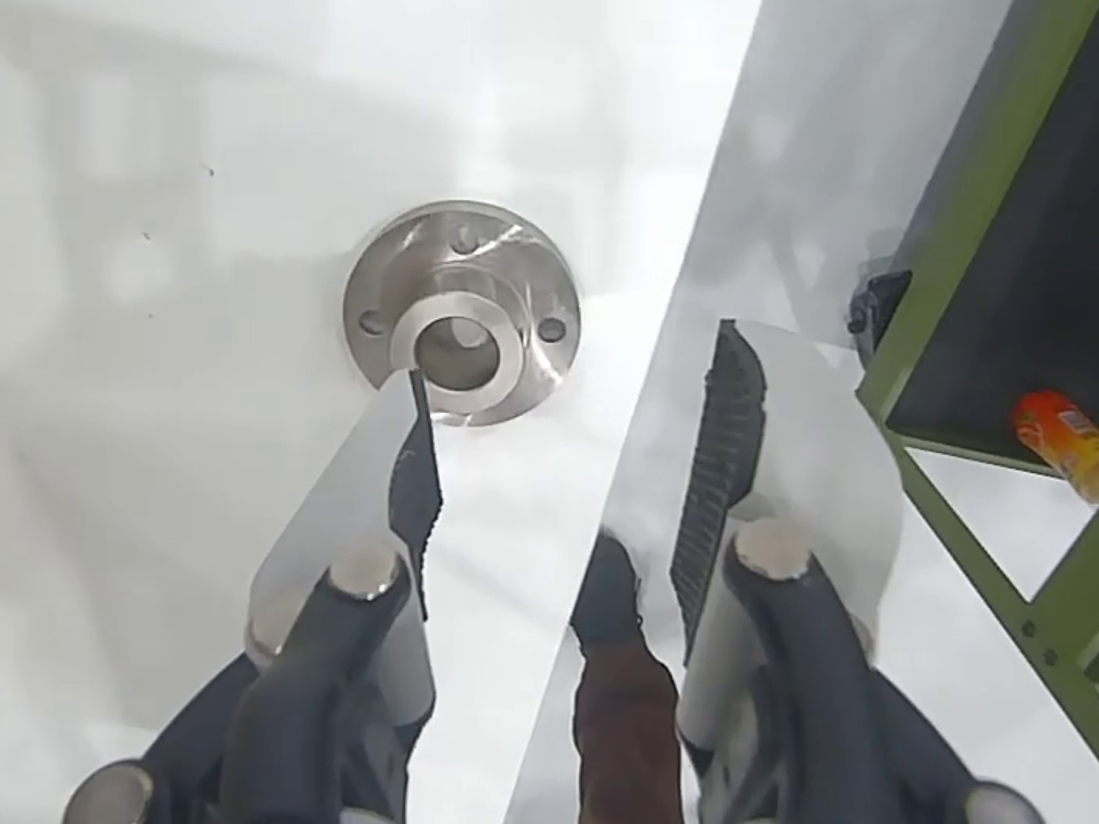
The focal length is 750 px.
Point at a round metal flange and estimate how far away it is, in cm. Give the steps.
Position in the image: (461, 295)
Edges: (358, 256), (570, 364)
Span in the image = √((570 - 358)² + (364 - 256)²) = 238 px
Actual span ≈ 5.3 cm
Depth = focal length · actual span / span in the image = 750 · 5.3 / 238 = 16.7 cm
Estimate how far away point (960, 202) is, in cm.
68.1
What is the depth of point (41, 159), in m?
0.161
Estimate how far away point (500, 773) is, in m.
0.269
